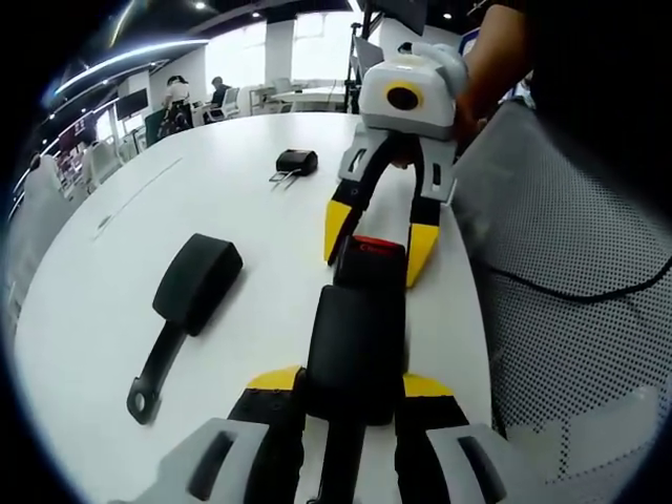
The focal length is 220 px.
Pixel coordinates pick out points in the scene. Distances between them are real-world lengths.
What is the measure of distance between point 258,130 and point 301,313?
531 mm

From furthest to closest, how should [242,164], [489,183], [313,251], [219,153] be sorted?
[219,153] > [242,164] > [489,183] > [313,251]

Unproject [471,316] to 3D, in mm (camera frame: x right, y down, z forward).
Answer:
(100, 39, 153)

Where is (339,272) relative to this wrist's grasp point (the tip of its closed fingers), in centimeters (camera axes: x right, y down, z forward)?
(-0.8, -5.5, 3.1)

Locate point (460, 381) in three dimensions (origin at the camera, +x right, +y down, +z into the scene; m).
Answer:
(0.076, 0.077, 0.120)

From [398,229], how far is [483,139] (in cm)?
20.2

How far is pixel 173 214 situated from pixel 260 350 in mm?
220

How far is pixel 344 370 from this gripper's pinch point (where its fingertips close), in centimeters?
2.2

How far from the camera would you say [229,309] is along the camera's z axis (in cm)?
14.4

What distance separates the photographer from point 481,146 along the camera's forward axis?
0.236m

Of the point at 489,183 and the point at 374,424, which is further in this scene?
the point at 489,183

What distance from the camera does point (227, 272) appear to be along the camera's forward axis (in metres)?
0.149

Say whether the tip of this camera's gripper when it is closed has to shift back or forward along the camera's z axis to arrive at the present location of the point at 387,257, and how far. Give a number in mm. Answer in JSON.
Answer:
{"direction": "forward", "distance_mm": 35}

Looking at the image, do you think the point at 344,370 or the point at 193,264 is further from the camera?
the point at 193,264

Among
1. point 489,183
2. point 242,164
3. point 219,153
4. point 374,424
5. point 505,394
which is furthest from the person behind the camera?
point 219,153

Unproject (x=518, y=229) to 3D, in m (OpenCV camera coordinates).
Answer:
(0.160, -0.035, 0.160)

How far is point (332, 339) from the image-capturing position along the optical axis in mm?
105

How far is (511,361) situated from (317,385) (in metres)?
0.141

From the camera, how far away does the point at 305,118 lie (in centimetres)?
56.0

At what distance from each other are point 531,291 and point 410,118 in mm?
164

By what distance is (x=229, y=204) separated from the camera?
0.227 m

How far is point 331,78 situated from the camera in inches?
122.16

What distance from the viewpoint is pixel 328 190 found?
252mm

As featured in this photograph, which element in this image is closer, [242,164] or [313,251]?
[313,251]

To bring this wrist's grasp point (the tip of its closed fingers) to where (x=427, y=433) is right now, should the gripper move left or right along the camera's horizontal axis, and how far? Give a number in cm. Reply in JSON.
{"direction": "right", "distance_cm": 2.3}

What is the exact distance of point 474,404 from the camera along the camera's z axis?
10.9 cm

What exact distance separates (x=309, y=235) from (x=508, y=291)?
18.5 centimetres
